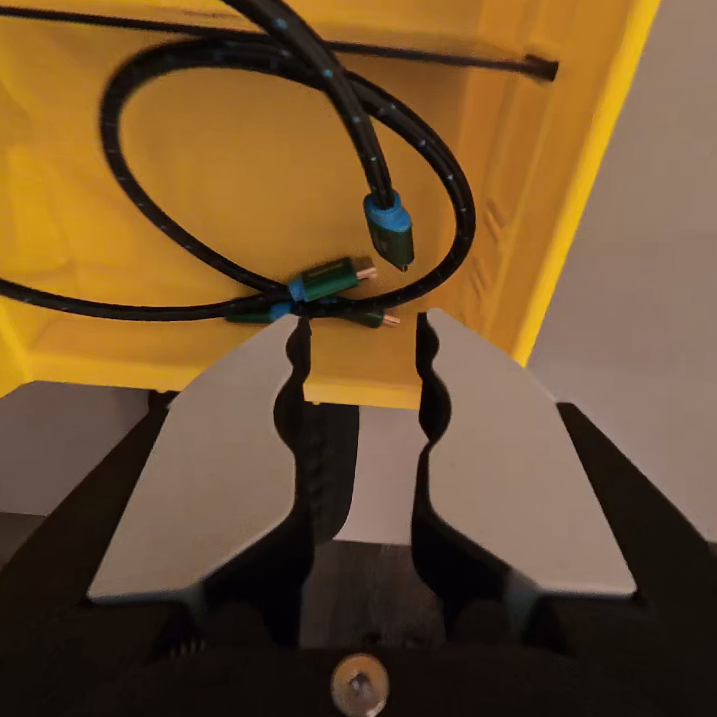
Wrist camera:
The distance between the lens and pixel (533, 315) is 14 cm.
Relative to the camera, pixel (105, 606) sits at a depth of 6 cm.
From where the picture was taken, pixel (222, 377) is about 10 cm away.
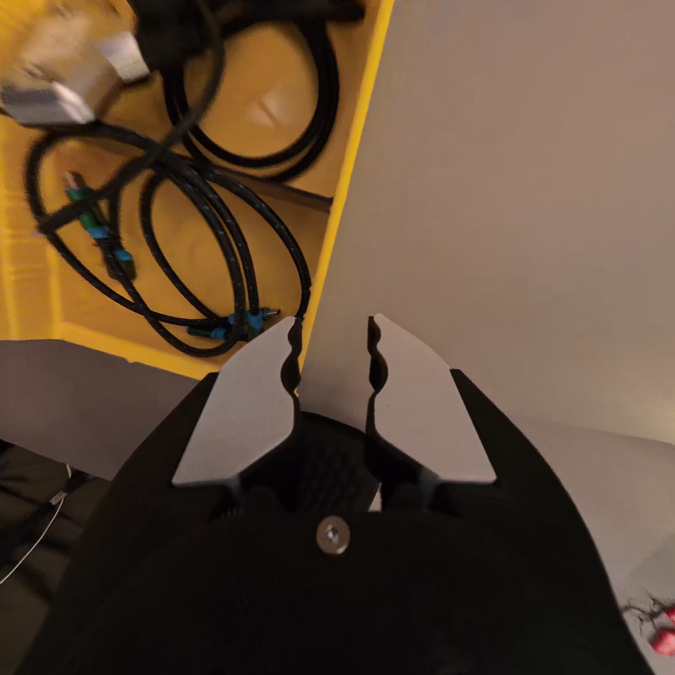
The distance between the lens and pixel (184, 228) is 24 cm.
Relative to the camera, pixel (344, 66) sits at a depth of 20 cm.
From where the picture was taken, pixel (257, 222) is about 24 cm away.
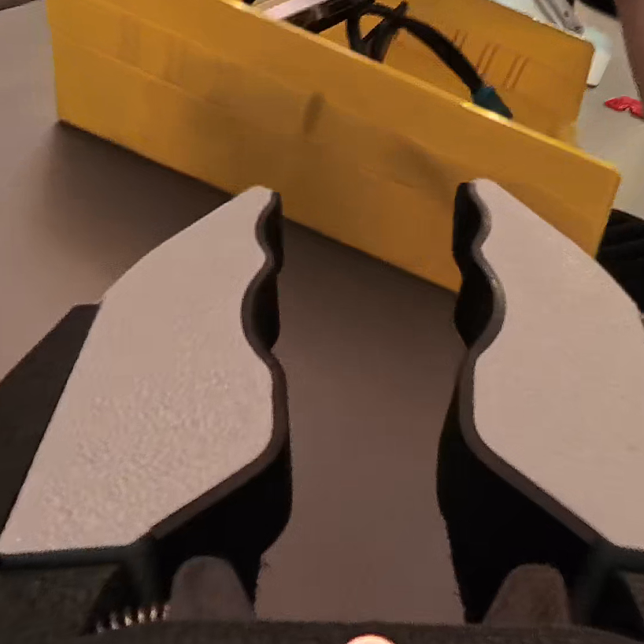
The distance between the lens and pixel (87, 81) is 31 cm.
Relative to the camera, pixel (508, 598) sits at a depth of 6 cm.
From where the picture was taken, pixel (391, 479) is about 24 cm away.
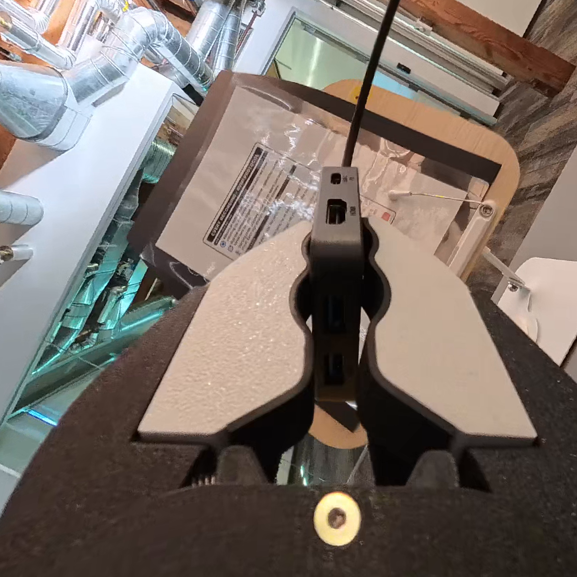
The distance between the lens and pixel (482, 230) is 31 cm.
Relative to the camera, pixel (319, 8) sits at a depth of 365 cm.
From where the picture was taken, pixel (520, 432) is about 6 cm away.
